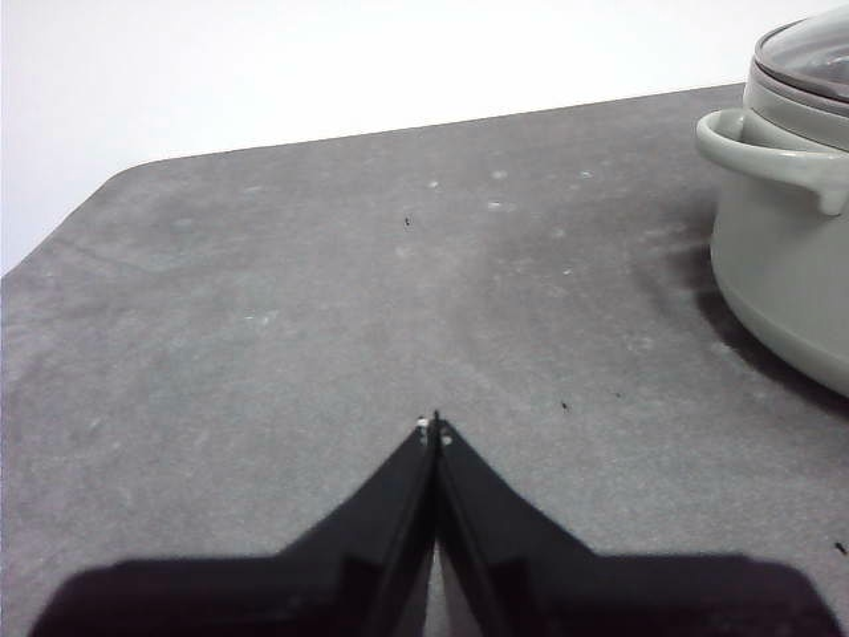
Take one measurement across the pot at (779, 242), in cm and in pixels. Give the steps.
True span ~ 16.5 cm
Edges: (772, 32), (772, 349)
Apparent span = 349 - 32 = 317 px
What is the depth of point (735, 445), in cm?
27.9
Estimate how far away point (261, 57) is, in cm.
70.9
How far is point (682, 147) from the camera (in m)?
0.583
